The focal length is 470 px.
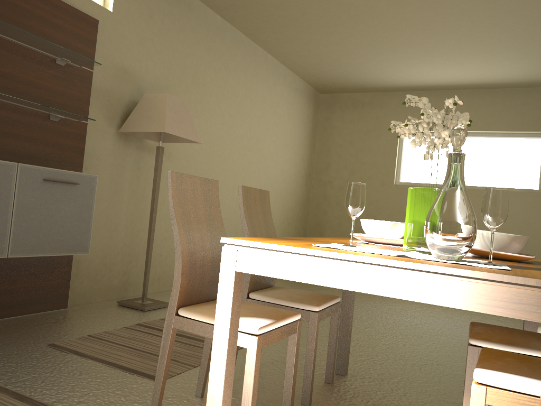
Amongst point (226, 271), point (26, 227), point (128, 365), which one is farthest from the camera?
point (26, 227)

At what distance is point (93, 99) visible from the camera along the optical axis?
3.73 m

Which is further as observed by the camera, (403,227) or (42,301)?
(42,301)

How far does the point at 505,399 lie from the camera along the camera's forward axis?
1358 millimetres

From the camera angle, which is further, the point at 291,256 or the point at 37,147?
the point at 37,147

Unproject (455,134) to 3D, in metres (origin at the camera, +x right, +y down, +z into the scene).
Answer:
(0.58, -0.22, 1.46)

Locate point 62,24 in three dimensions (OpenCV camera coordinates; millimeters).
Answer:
(-1501, -1288, 3375)

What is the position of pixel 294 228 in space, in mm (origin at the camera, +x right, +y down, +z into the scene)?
(380, 405, 7413)

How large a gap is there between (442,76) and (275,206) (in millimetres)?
2920

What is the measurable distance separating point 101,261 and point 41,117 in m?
1.28

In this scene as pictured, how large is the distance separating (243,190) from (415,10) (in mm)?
3181

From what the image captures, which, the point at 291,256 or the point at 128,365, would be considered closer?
the point at 291,256

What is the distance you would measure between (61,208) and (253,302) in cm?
155

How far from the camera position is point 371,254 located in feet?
4.66

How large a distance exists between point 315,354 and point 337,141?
5.87 m

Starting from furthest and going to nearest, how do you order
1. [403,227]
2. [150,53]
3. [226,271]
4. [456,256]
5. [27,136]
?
[150,53]
[27,136]
[403,227]
[226,271]
[456,256]

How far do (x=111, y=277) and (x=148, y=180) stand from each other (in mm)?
942

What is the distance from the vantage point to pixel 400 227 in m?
2.15

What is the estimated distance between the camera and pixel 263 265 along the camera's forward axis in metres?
1.47

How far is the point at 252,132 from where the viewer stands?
5998mm

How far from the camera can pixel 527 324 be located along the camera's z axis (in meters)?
2.29

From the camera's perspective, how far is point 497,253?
182 centimetres

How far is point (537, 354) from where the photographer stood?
178cm
